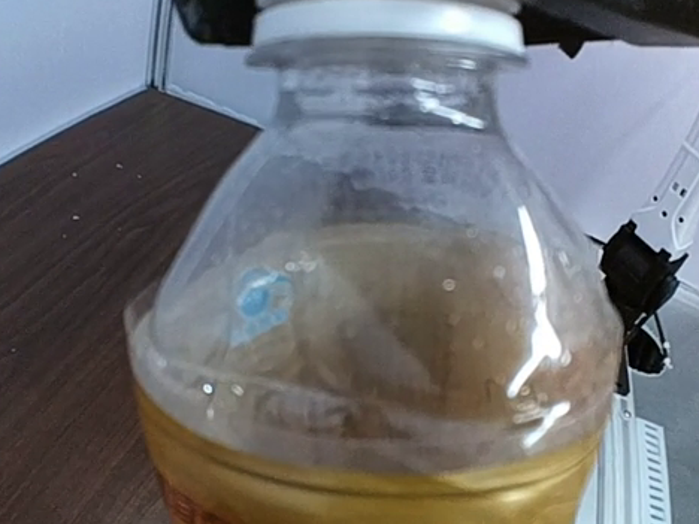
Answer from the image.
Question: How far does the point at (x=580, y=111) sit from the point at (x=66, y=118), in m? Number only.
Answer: 0.735

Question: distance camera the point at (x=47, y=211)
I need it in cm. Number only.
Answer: 48.4

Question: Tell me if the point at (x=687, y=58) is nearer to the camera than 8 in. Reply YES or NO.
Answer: NO

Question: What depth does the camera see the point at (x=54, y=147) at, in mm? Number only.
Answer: 575

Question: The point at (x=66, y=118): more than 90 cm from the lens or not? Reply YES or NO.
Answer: NO

